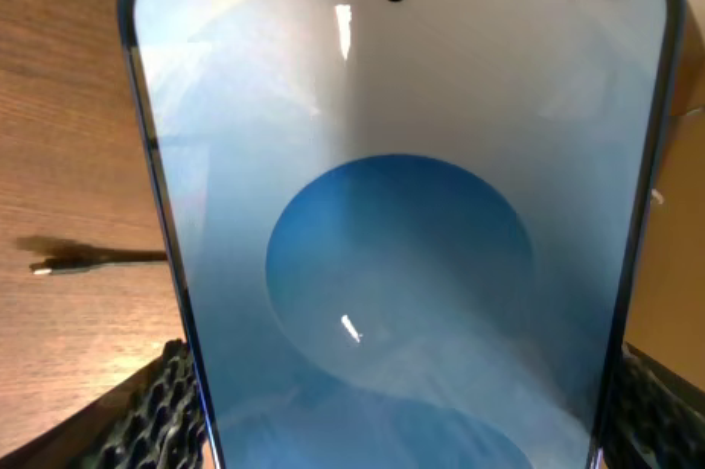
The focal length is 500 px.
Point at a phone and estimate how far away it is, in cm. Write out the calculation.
Location: (401, 95)
Opposite edges: (159, 207), (646, 204)
Span in pixels = √((646 − 159)² + (207 − 204)²) = 487 px
Real span ≈ 7.7 cm
Distance from the camera = focal length × real span / span in pixels = 500 × 7.7 / 487 = 7.9 cm
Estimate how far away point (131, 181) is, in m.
0.272
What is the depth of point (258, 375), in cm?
8.9
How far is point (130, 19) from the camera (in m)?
0.068
